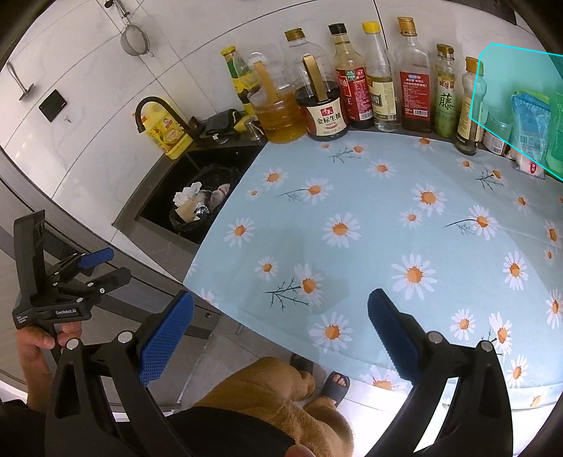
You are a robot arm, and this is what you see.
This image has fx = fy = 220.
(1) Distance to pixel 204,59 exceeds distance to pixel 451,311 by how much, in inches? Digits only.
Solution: 10.5
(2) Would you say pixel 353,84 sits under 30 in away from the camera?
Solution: yep
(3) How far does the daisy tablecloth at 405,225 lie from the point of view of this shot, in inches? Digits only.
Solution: 11.1
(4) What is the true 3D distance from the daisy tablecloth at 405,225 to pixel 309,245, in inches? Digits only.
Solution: 6.0
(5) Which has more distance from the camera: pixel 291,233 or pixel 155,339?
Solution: pixel 291,233
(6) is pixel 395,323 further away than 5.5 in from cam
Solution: nope
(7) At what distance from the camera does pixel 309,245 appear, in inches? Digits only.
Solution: 12.9
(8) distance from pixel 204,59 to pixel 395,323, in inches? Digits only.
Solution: 28.7
